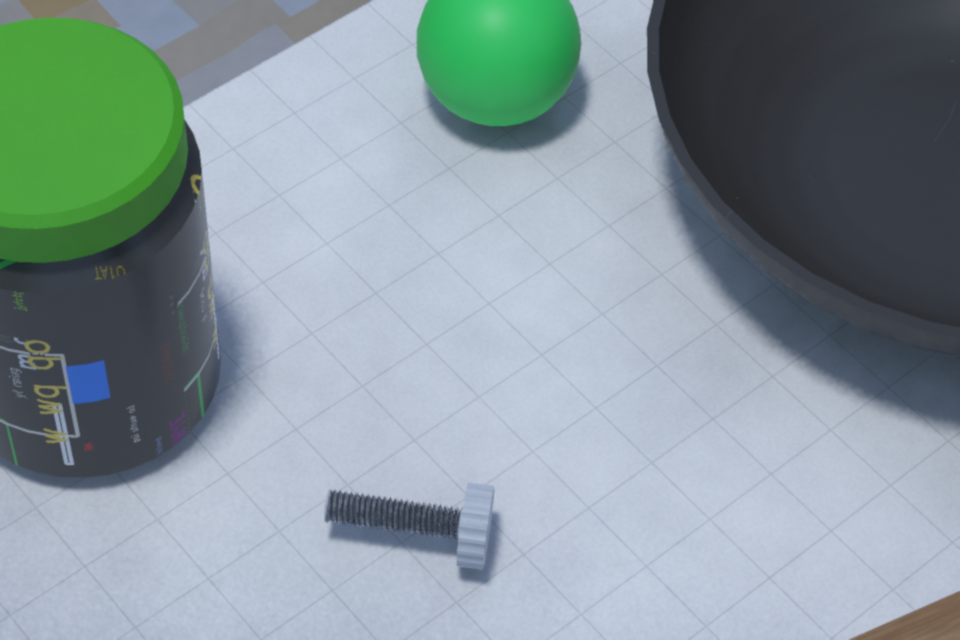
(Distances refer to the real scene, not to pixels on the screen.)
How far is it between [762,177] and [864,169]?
0.029 metres

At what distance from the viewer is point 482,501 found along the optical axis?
502 millimetres

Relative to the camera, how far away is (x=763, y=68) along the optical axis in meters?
0.595

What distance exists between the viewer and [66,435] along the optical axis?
0.503m

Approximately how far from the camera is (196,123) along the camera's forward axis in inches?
23.23

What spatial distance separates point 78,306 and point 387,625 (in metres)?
0.102

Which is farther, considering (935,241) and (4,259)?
(935,241)

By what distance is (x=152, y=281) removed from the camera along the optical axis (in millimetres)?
473

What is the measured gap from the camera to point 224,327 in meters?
0.551

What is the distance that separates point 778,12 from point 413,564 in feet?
0.621

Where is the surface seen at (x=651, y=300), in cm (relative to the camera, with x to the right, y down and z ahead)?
(4.3, -0.5, 56.1)

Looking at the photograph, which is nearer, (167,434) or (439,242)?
(167,434)

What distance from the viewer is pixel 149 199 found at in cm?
45.8

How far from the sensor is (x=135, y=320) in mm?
478

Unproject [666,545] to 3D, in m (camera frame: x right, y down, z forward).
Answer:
(0.043, 0.052, 0.519)

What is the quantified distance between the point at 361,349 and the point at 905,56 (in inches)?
6.86
